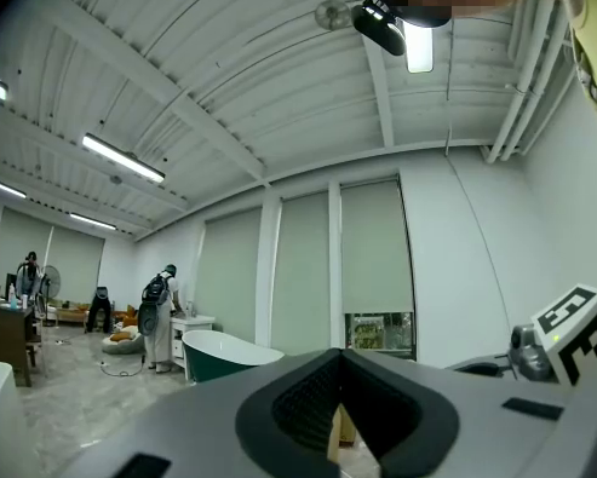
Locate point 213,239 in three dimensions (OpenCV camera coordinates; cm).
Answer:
(-153.6, -2.0, 327.9)

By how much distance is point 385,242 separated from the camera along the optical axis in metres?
1.819

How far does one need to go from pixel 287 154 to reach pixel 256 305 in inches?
78.45

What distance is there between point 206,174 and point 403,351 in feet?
11.642

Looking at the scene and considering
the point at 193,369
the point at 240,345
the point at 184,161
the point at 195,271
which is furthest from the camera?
the point at 195,271

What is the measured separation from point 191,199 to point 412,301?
3987 mm

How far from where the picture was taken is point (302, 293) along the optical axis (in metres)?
2.101

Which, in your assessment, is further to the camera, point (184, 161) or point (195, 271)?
point (195, 271)

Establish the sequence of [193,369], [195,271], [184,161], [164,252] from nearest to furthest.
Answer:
[193,369] < [184,161] < [195,271] < [164,252]

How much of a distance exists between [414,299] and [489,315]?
2.460 feet

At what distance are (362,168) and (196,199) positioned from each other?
2.980m

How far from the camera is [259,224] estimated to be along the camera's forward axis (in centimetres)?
275.6

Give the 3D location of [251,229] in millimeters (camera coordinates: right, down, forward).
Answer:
(-720, -152, 2824)

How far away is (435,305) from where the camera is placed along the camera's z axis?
1.307m

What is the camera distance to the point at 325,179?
230.2 centimetres

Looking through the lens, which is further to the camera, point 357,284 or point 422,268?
point 357,284

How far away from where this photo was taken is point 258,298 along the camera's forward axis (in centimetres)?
226.6

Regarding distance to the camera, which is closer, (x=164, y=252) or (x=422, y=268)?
(x=422, y=268)

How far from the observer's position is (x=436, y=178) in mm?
1641

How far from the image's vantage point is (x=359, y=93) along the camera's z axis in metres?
1.463

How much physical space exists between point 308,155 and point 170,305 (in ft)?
9.191

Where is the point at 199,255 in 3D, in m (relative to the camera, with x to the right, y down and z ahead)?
(-1.874, 0.284, 3.336)

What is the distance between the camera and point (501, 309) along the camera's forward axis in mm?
944
